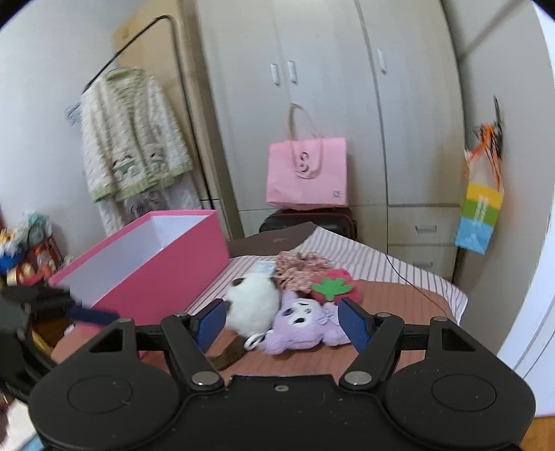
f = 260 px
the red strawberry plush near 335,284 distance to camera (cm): 32.8
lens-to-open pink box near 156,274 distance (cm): 32.9
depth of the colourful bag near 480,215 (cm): 50.5
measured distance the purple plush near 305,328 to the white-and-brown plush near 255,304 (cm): 6.5
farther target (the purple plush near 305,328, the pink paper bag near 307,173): pink paper bag
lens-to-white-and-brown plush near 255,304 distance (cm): 29.4
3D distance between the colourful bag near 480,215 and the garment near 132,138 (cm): 135.5
